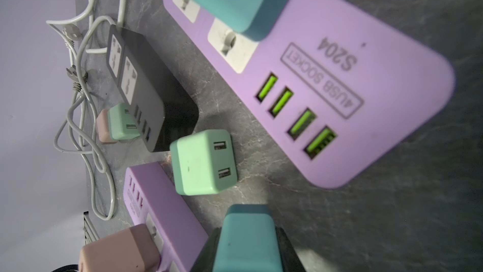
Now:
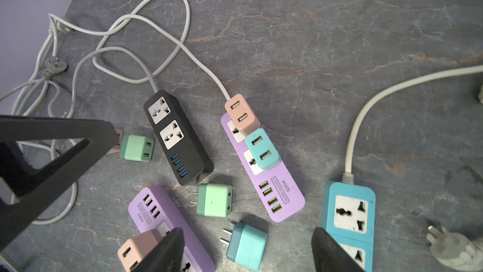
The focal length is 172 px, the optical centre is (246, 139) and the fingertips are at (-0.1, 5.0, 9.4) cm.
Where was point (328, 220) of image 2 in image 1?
out of view
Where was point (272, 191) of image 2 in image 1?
[293, 96]
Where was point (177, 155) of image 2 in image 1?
[138, 109]
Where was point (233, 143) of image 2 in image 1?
[189, 33]
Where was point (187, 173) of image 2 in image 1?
[151, 131]
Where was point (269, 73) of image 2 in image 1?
out of view
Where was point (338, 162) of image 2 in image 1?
out of view
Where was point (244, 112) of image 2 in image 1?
out of view
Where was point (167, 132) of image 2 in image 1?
[125, 80]
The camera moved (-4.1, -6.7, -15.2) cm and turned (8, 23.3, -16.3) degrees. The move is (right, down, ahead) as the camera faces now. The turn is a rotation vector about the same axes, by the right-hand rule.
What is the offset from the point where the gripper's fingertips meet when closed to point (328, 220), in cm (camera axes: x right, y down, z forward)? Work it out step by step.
Same point in image 1: out of view, so can't triangulate
Estimated depth ≈ 20.2 cm
Right of the camera ≈ 9.6 cm
Down from the camera ≈ 8.8 cm
From the fingertips = (right, down, depth) − fingertips = (9.6, 8.8, 20.2) − (-0.1, 5.0, 9.4) = (9.7, 3.8, 10.8) cm
Would the fingertips close on that exact spot? no
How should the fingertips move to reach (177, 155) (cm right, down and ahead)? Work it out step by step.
Same point in image 1: (138, 109)
Lens distortion: small
Without the rotation = (138, 109) rotated by (-8, -23.3, 16.3) degrees = (24, 72)
Disparity in x = 24 − 177 = -153 px
Pixels from centre = 24 − 246 = -222 px
Depth = (focal length × move right − pixels from centre × move ahead) / disparity = (172 × (-4.1) − (-222) × (-15.2)) / (-153) = (-705.2 − 3374.4) / (-153) = -4079.6 / (-153) = 26.7 cm
Right of the camera ≈ -10.8 cm
Down from the camera ≈ 2.3 cm
From the fingertips = (right, down, depth) − fingertips = (-10.8, 2.3, 26.7) − (-0.1, 5.0, 9.4) = (-10.7, -2.7, 17.3) cm
Would the fingertips close on that exact spot? no
